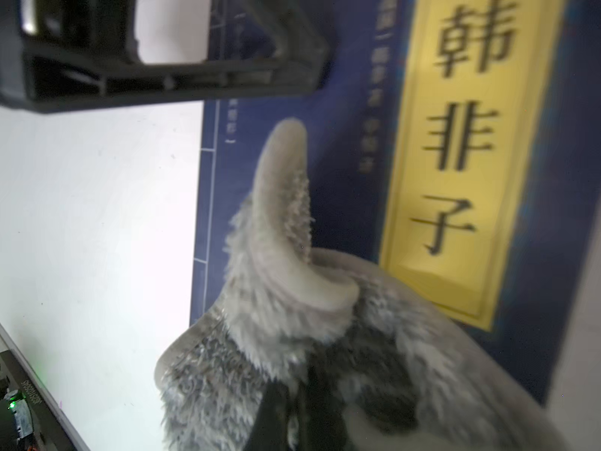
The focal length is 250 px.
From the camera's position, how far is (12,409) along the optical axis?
24.8 centimetres

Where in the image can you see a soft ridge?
[278, 241]

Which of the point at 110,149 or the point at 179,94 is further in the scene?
the point at 110,149

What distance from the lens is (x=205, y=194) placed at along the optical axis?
0.124 m

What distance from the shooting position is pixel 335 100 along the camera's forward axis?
0.093 metres

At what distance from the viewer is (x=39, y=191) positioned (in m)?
0.222

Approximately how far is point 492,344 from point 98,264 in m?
0.231

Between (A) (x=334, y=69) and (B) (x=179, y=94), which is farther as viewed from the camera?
(A) (x=334, y=69)

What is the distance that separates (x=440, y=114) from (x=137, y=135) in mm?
157

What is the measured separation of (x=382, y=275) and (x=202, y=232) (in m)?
0.089

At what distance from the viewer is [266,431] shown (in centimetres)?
6.1

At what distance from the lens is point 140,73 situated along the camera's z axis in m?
0.064

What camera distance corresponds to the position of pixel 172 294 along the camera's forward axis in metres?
0.142

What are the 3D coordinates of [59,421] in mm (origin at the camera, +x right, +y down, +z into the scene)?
(-233, 176, 230)

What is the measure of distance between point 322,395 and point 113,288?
0.171 m

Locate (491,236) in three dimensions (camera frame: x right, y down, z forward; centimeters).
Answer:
(5.4, 0.3, 7.5)

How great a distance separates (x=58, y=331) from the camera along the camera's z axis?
8.67 inches

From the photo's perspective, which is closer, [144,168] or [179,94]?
[179,94]
